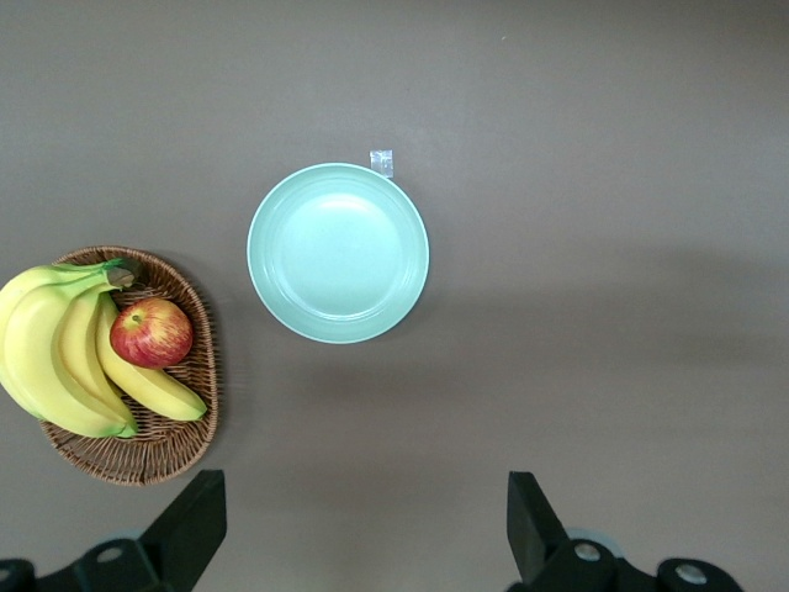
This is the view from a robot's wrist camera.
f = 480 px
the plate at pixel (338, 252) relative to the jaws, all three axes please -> Left by 2.3 inches, up by 3.3 inches, forward by 15.3 inches
